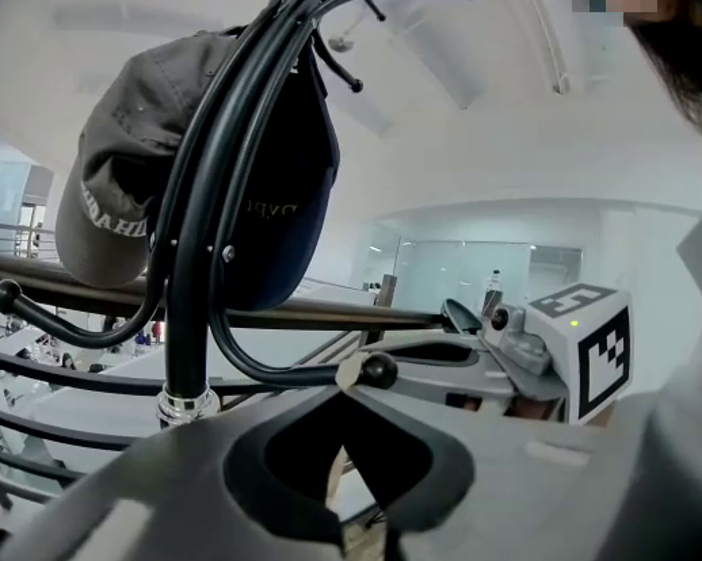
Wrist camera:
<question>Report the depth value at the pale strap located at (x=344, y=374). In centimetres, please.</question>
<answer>11.1 centimetres</answer>
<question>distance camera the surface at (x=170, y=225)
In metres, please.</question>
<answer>0.100 metres</answer>
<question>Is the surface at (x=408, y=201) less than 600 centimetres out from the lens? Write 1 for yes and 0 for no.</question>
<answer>1</answer>
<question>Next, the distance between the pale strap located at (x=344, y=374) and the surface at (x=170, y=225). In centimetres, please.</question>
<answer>14.3 centimetres</answer>
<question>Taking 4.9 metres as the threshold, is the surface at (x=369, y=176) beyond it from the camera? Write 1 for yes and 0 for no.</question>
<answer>0</answer>
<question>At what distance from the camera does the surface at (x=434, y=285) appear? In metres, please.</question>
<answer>4.002 metres</answer>
